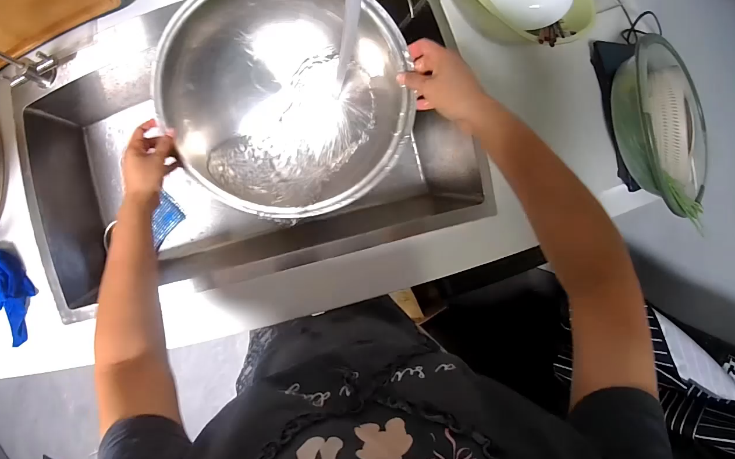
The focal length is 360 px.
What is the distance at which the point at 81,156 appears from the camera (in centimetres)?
53.6

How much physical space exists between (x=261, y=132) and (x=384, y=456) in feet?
1.427

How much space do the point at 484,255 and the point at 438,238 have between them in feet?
0.287

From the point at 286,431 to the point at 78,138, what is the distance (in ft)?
2.273

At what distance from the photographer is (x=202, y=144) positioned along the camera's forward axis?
442mm

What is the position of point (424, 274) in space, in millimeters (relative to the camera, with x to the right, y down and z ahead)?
(89, 68, 547)

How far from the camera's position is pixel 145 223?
1.141 ft

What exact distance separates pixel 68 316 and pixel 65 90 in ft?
1.432

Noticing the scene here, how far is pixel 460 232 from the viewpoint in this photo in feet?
1.835

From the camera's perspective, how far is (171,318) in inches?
18.91

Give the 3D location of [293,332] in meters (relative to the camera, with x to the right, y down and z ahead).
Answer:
(-0.097, 0.140, 0.461)

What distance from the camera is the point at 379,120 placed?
45.8cm

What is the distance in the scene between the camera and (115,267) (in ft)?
0.985

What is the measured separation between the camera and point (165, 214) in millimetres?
599

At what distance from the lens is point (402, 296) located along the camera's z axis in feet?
3.801

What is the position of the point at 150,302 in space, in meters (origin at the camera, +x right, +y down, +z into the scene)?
(-0.223, 0.075, 0.315)
